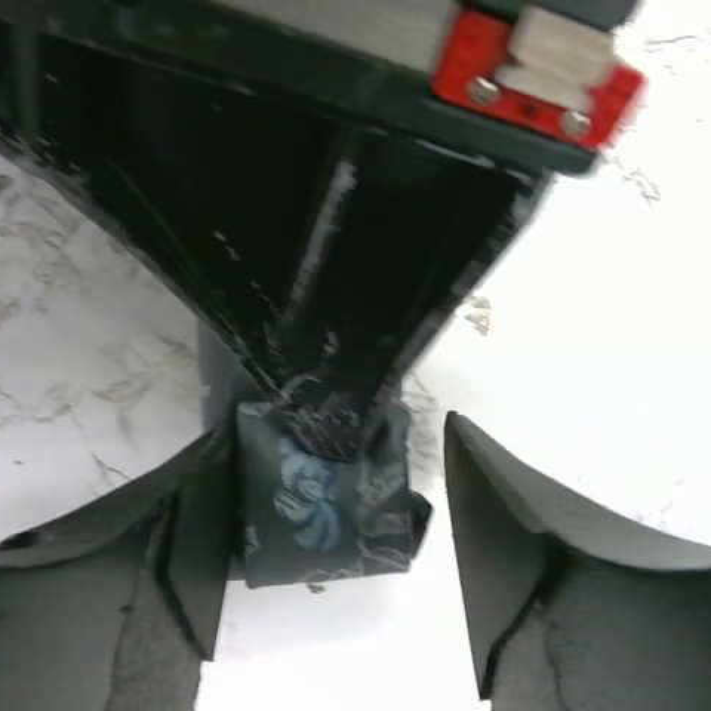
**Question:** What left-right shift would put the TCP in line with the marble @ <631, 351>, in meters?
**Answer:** 0.083 meters right

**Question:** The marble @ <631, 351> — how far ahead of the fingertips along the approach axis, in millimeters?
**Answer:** 26 millimeters

